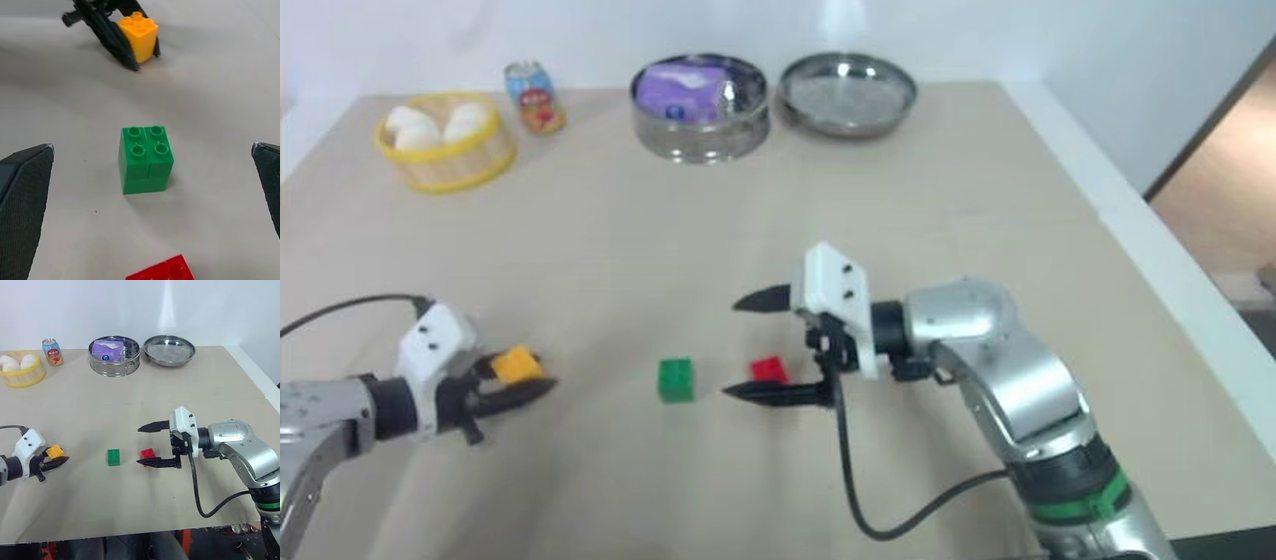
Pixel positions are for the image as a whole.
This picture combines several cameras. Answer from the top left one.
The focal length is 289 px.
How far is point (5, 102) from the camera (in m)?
0.239
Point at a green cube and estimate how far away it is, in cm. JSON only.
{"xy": [146, 158], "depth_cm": 17.2}
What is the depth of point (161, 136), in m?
0.182
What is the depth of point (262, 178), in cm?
9.8
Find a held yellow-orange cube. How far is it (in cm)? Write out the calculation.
Position in the image: (138, 35)
Endpoints: (132, 14), (152, 54)
Apparent span = √((152 − 132)² + (54 − 14)²) = 45 px
True span ≈ 4.5 cm
Depth = focal length × true span / apparent span = 289 × 4.5 / 45 = 28.9 cm
